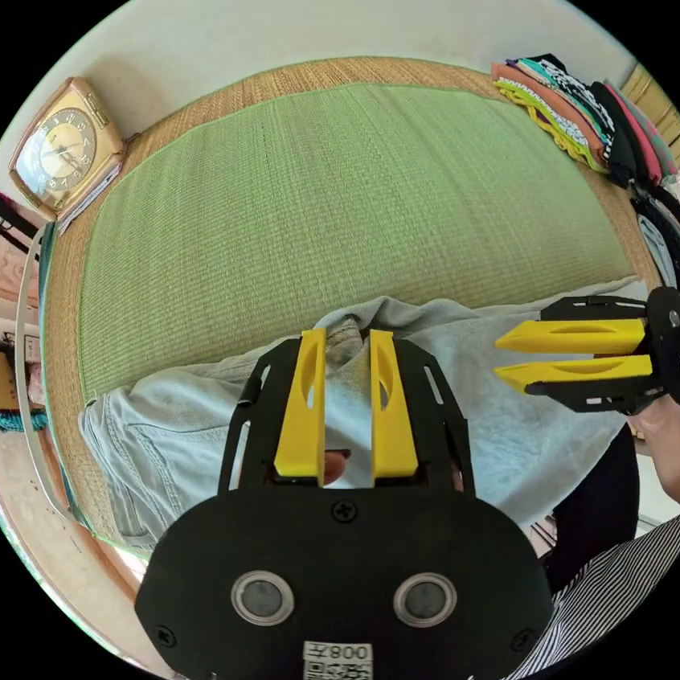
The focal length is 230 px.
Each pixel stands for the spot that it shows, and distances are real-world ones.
How far would I have to move to get from pixel (x=489, y=296) to pixel (x=460, y=251) in a straight line? A rough figure will do. Approx. 3 inches.
Please give distance of pixel (x=318, y=275) from pixel (x=326, y=190). A rough figure will do. Approx. 5 inches.
What distance separates pixel (x=326, y=190) from the camera? A rough figure will do. Approx. 12 inches.
Pixel (x=414, y=160) is how far from the camera? A rough figure will do. Approx. 12 inches.
Work out how far pixel (x=460, y=251) is from the camera's viewpoint. A rough figure will do. Approx. 11 inches.
Taking depth into account, what's the distance between pixel (x=141, y=321) and pixel (x=414, y=160)? A rough figure will do. Approx. 21 inches.
